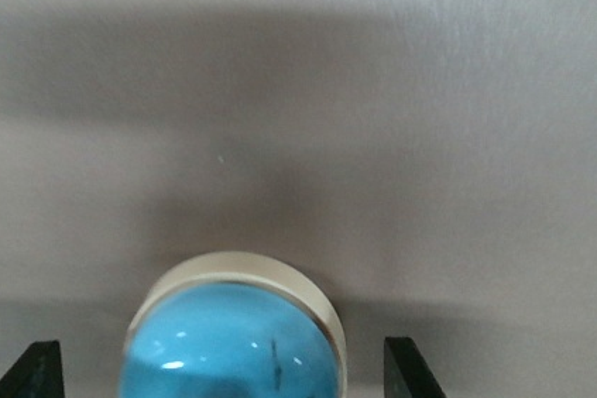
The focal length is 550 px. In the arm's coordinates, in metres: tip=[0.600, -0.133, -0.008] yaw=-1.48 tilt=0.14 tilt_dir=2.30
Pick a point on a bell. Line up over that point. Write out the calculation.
Bell: at (234, 367)
Where the gripper would land: (222, 349)
Offset right in the picture ≈ 0.009 m
Offset up in the picture ≈ 0.015 m (measured parallel to the ground, though from here the point appears below the landing spot)
Picture right, in the arm's axes = (cos(yaw), sin(yaw)) = (cos(-1.48), sin(-1.48)) = (0.091, -0.996)
Picture up, in the arm's axes = (-sin(yaw), cos(yaw)) = (0.996, 0.091)
Move = offset right × picture right + offset up × picture up = 0.009 × (0.091, -0.996) + 0.015 × (0.996, 0.091) = (0.016, -0.008) m
Goal = tip + move = (0.600, -0.133) + (0.016, -0.008) = (0.616, -0.141) m
Distance to move = √(0.016² + (-0.008)²) = 0.018 m
Lined up already (within 0.02 m)? 0.018 < 0.02, so yes
